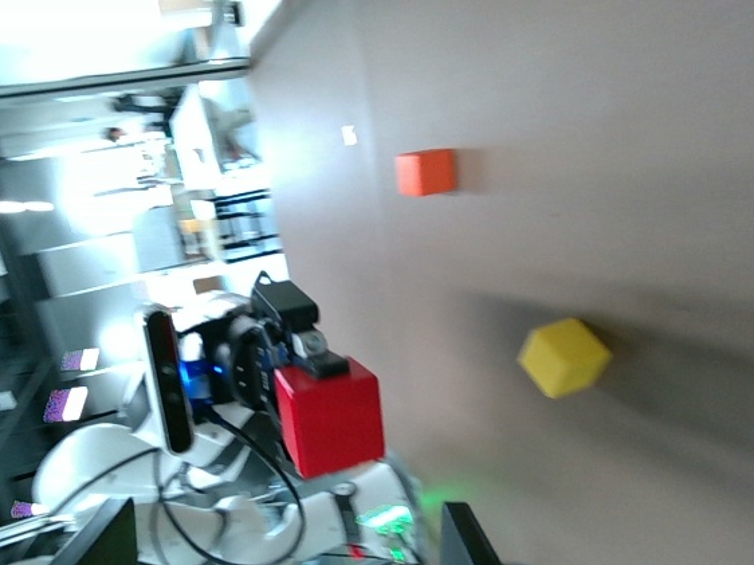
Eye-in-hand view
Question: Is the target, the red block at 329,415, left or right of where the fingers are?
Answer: For the red block at 329,415, it's right.

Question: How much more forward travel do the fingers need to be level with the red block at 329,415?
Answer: 11.1cm along the approach axis.

